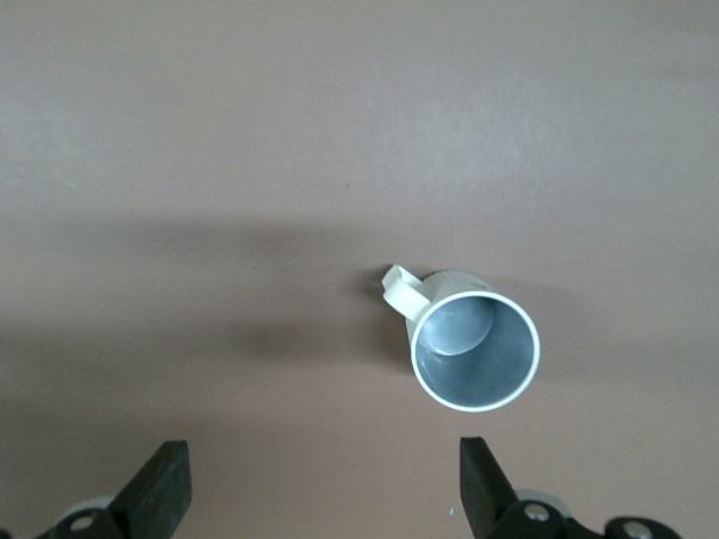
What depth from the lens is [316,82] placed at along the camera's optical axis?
357 millimetres

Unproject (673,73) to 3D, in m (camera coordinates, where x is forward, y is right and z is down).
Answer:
(0.348, 0.236, -0.148)

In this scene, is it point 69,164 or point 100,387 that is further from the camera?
point 100,387

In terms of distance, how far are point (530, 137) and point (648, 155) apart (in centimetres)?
9.3

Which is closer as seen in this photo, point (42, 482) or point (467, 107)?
point (467, 107)

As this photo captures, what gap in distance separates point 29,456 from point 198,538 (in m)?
0.18

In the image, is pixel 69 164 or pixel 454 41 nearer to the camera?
pixel 454 41

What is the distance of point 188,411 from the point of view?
408 mm

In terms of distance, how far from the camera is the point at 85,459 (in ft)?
1.38

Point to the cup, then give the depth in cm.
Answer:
[476, 339], 37.7 cm

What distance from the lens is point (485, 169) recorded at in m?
0.36

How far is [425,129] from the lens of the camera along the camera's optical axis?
360mm

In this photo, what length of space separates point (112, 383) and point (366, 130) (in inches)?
12.31

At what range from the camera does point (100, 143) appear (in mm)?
369

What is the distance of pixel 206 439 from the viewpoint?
41.3 centimetres

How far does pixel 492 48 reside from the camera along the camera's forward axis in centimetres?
34.8

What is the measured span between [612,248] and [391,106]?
211mm

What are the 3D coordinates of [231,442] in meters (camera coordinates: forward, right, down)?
(0.413, -0.116, 0.157)
